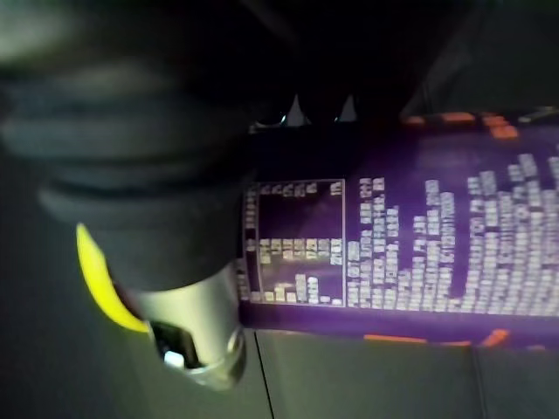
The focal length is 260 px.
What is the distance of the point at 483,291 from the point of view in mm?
70

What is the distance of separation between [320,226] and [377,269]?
2.0 centimetres

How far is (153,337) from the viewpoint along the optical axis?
7.6cm

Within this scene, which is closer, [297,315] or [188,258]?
[188,258]

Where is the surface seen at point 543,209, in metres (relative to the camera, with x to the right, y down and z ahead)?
(0.066, -0.002, 0.064)

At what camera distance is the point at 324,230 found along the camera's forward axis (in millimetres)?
74

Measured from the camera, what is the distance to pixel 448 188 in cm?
6.9

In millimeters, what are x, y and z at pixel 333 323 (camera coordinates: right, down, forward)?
(19, 31, 80)

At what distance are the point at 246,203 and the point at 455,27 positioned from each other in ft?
0.241

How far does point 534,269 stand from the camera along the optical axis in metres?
0.066

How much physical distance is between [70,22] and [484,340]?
116 millimetres

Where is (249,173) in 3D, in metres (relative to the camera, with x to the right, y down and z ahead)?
(-0.005, -0.011, 0.061)

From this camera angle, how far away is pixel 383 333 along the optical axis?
8.0cm

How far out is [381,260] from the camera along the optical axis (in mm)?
72

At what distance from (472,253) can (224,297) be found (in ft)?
0.214

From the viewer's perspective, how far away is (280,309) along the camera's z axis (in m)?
0.082

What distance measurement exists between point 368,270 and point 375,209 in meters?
0.017

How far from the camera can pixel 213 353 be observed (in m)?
0.076
